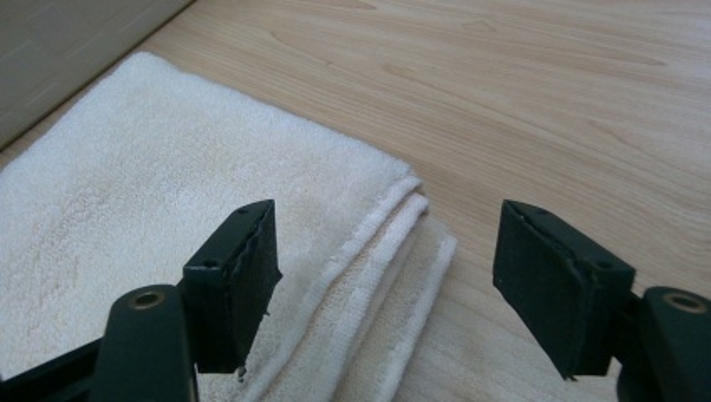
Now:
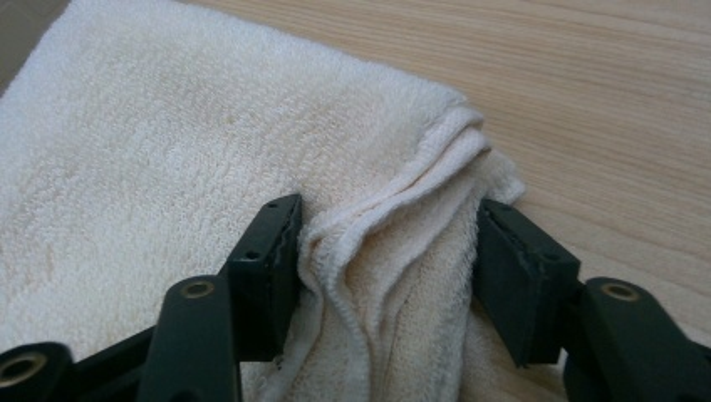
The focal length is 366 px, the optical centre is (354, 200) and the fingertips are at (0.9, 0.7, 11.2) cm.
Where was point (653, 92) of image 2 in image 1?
[541, 182]
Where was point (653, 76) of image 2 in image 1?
[543, 170]
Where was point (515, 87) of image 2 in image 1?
[450, 166]
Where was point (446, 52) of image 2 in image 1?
[402, 131]
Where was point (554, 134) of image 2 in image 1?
[473, 205]
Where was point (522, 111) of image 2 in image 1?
[453, 185]
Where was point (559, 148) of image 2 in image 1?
[476, 216]
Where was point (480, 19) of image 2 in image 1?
[429, 108]
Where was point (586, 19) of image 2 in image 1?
[503, 120]
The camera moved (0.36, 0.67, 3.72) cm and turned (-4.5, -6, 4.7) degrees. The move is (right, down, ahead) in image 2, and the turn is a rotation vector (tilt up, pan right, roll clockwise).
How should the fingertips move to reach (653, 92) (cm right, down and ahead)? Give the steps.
Same point in image 1: (541, 182)
Lens distortion: small
Without the rotation = (541, 182) rotated by (4.5, 6, -4.7) degrees = (591, 133)
Disparity in x = 591 − 653 = -62 px
Pixels from centre = 591 − 354 = 237 px
Depth = (focal length × move right − pixels from centre × move ahead) ÷ disparity = (366 × 0.36 − 237 × 3.72) ÷ (-62) = (131.76 − 881.64) ÷ (-62) = -749.88 ÷ (-62) = 12.1 cm
Right of the camera = (x − centre x) × depth ÷ focal length = (653 − 354) × 12.1 ÷ 366 = 9.9 cm
Down from the camera = (y − centre y) × depth ÷ focal length = (92 − 200) × 12.1 ÷ 366 = -3.6 cm
From the fingertips = (right, down, depth) − fingertips = (9.9, -3.6, 12.1) − (0.9, 0.7, 11.2) = (9.0, -4.3, 0.9) cm
Between the fingers? no
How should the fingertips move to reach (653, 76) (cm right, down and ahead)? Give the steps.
Same point in image 1: (543, 170)
Lens distortion: small
Without the rotation = (543, 170) rotated by (4.5, 6, -4.7) degrees = (592, 120)
Disparity in x = 592 − 653 = -61 px
Pixels from centre = 592 − 354 = 238 px
Depth = (focal length × move right − pixels from centre × move ahead) ÷ disparity = (366 × 0.36 − 238 × 3.72) ÷ (-61) = (131.76 − 885.36) ÷ (-61) = -753.6 ÷ (-61) = 12.4 cm
Right of the camera = (x − centre x) × depth ÷ focal length = (653 − 354) × 12.4 ÷ 366 = 10.1 cm
Down from the camera = (y − centre y) × depth ÷ focal length = (76 − 200) × 12.4 ÷ 366 = -4.2 cm
From the fingertips = (right, down, depth) − fingertips = (10.1, -4.2, 12.4) − (0.9, 0.7, 11.2) = (9.2, -4.9, 1.2) cm
Between the fingers? no
